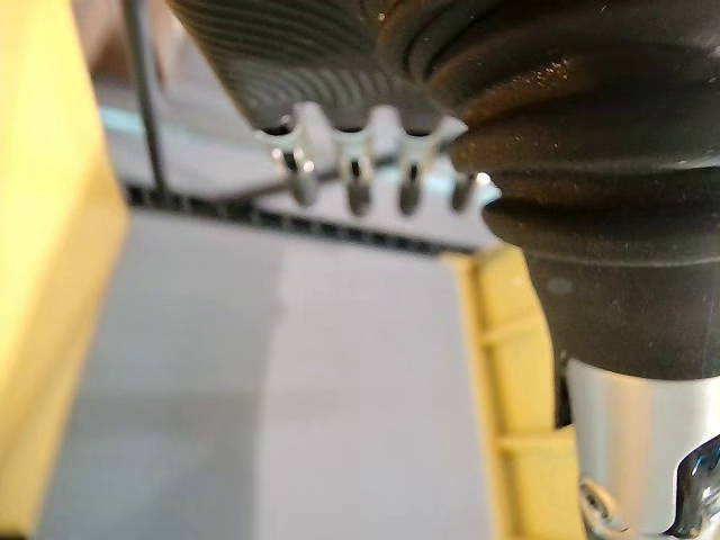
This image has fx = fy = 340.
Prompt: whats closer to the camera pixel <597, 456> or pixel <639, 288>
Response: Pixel <639, 288>.

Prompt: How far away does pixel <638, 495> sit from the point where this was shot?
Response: Approximately 3.7 in.

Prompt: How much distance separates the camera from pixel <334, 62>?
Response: Approximately 3.1 in.

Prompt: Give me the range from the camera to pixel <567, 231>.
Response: Approximately 2.4 in.

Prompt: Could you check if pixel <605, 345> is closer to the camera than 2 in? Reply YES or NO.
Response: NO.

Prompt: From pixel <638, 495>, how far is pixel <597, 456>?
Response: Approximately 0.6 in.

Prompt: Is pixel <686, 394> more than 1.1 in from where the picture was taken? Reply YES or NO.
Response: YES.

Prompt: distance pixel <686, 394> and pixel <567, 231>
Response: Approximately 1.8 in.

